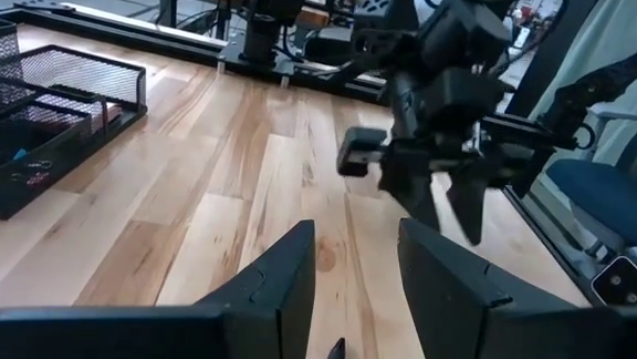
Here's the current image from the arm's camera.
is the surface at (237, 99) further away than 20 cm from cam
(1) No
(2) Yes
2
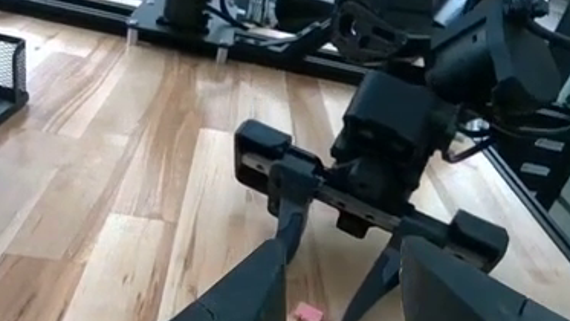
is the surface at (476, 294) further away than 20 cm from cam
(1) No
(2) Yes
1
